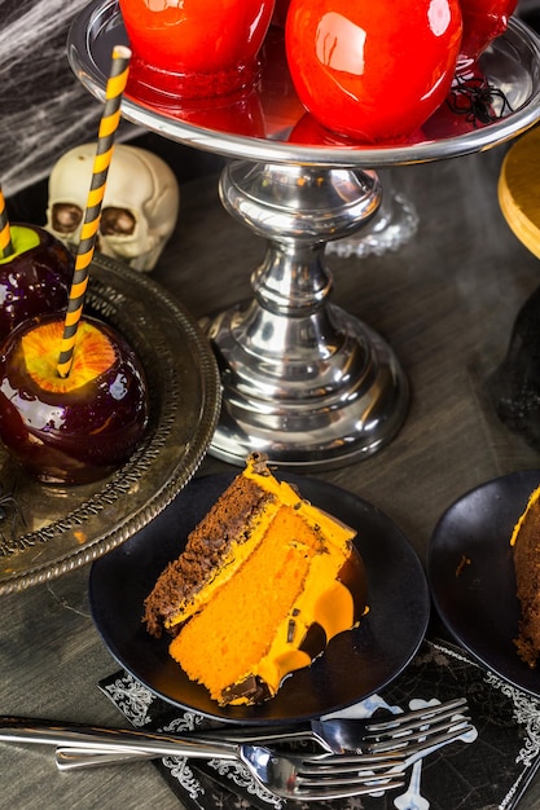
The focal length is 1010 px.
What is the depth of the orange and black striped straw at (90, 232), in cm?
57.5
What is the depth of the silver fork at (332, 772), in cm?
60.7
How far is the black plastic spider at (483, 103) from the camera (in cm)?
69.0
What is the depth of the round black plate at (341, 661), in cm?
65.5
